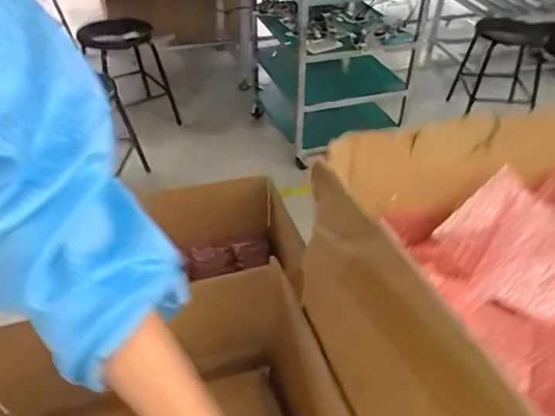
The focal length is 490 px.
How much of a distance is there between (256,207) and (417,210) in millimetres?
1020

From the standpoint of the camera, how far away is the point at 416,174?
509mm

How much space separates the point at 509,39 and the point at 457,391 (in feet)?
6.844

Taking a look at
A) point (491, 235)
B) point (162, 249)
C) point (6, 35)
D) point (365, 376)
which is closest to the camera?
point (6, 35)

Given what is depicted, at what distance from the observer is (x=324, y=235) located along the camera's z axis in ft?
1.534

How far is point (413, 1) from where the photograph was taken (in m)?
1.867

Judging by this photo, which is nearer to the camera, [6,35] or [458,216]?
[6,35]

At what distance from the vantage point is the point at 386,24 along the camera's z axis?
203.6cm

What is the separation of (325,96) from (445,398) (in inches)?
77.78

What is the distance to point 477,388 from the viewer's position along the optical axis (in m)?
0.285

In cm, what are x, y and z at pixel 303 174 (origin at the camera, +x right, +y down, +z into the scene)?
(11.7, -15.0, 218.4)

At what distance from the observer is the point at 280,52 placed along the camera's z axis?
1937 millimetres

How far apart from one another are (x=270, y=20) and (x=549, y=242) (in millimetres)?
1785

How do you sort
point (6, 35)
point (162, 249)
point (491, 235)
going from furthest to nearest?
point (491, 235) > point (162, 249) > point (6, 35)

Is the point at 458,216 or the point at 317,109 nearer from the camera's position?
the point at 458,216

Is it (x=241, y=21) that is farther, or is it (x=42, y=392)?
(x=241, y=21)

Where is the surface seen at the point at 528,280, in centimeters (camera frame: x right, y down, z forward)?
(26.5, 7.6, 51.6)

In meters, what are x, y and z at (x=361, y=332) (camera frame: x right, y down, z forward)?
(0.076, 0.113, 0.448)

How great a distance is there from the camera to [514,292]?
51.6 cm

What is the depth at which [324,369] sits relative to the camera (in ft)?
1.794

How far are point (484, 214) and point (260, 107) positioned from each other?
2.097 m

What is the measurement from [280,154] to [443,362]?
2014 millimetres

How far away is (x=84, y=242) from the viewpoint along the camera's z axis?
1.076 ft
